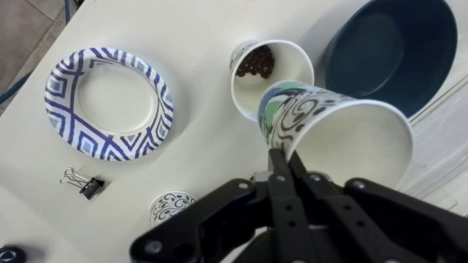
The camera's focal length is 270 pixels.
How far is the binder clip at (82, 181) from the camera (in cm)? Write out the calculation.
Real size ≈ 5.7 cm
Edges: (64, 171), (98, 191)
Size in pixels = √((98 - 64)² + (191 - 171)²) = 39 px
Depth = focal length × real size / size in pixels = 270 × 5.7 / 39 = 39.5 cm
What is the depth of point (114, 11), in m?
0.32
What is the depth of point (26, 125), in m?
0.36
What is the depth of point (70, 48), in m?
0.33
